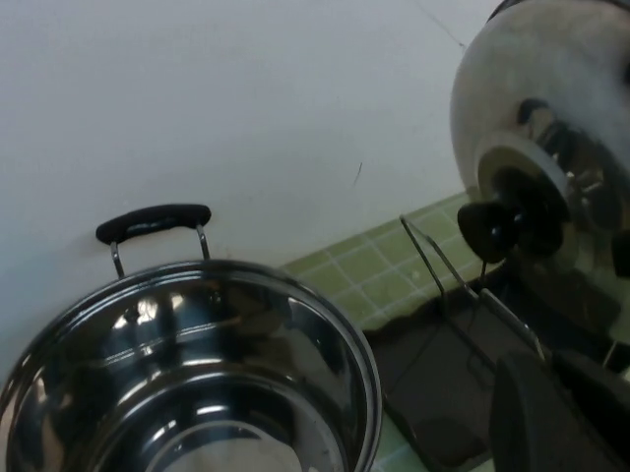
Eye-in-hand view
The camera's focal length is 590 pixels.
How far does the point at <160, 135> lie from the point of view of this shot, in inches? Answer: 17 inches
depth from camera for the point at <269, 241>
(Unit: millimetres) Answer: 579 millimetres
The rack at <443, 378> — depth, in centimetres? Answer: 53 centimetres
